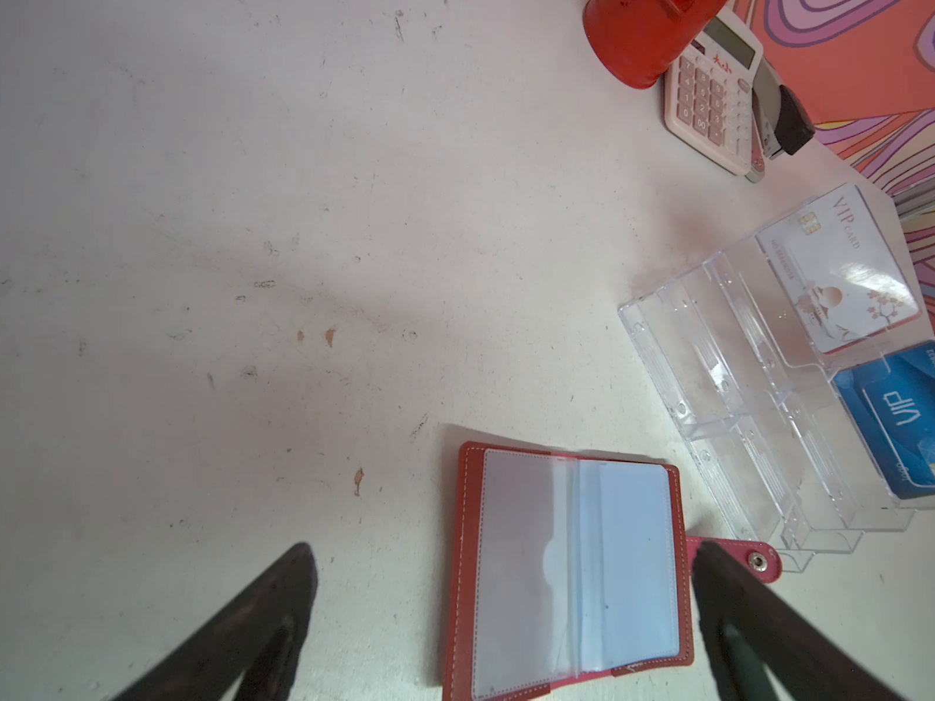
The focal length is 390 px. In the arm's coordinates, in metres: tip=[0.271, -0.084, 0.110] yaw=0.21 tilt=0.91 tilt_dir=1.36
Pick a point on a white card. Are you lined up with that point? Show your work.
White card: pixel (839, 273)
Going straight down, the gripper lands at: (397, 535)
Error right in the picture ≈ 0.242 m
Error up in the picture ≈ 0.138 m
Picture right, in the arm's axes = (cos(yaw), sin(yaw)) = (cos(0.21), sin(0.21)) = (0.978, 0.208)
Picture up, in the arm's axes = (-sin(yaw), cos(yaw)) = (-0.208, 0.978)
Move = error right × picture right + error up × picture up = 0.242 × (0.978, 0.208) + 0.138 × (-0.208, 0.978) = (0.208, 0.185) m
Target = tip + move = (0.271, -0.084) + (0.208, 0.185) = (0.479, 0.101) m
Length of the move = √(0.208² + 0.185²) = 0.278 m
Lined up (within 0.02 m)? 0.278 ≥ 0.02, so no
